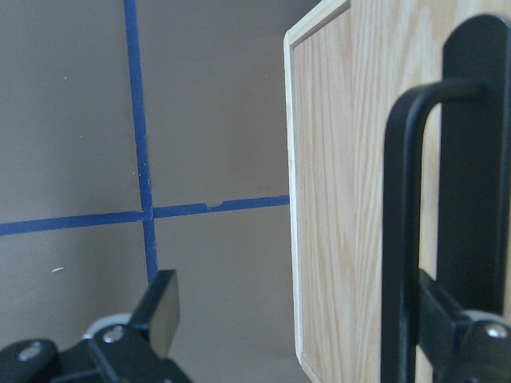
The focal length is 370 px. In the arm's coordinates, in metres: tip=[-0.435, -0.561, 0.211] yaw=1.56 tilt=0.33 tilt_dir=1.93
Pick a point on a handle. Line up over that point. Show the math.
Handle: at (402, 240)
Going straight down, the gripper lands at: (213, 214)
Error right in the picture ≈ 0.028 m
Error up in the picture ≈ 0.023 m (measured parallel to the ground, though from here the point appears below the landing spot)
Picture right, in the arm's axes = (cos(yaw), sin(yaw)) = (cos(1.56), sin(1.56)) = (0.011, 1.000)
Picture up, in the arm's axes = (-sin(yaw), cos(yaw)) = (-1.000, 0.011)
Move = error right × picture right + error up × picture up = 0.028 × (0.011, 1.000) + 0.023 × (-1.000, 0.011) = (-0.023, 0.028) m
Goal = tip + move = (-0.435, -0.561) + (-0.023, 0.028) = (-0.458, -0.533) m
Distance to move = √((-0.023)² + 0.028²) = 0.036 m
Lined up already (within 0.02 m)? 0.036 ≥ 0.02, so no
